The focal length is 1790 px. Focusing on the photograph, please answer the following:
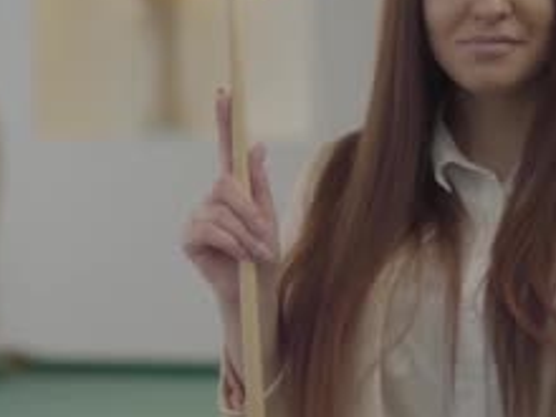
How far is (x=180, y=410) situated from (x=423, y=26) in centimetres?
210

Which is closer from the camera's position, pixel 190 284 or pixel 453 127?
pixel 453 127

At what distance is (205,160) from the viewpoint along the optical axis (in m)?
5.82

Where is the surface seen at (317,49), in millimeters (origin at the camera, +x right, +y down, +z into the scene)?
(124, -510, 5749)

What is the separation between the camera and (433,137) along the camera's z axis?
1.57 m

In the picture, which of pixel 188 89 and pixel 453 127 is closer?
pixel 453 127

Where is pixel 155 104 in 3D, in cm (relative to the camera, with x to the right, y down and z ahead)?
(-41, -35, 595)

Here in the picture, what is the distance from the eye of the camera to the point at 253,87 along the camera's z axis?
6.00 m

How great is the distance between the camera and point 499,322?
1460 millimetres

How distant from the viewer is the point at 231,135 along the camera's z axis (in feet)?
4.75

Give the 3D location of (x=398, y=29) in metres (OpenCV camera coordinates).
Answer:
(0.10, -0.15, 1.54)

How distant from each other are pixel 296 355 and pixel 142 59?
178 inches

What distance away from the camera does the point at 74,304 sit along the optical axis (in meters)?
5.93

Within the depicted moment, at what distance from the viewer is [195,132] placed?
5.94m

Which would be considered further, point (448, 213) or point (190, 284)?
point (190, 284)

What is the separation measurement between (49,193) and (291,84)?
884 mm

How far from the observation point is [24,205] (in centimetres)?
592

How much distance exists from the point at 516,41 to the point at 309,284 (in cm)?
27

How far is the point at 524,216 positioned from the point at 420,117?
13 centimetres

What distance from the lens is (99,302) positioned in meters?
5.92

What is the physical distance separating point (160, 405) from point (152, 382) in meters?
0.37
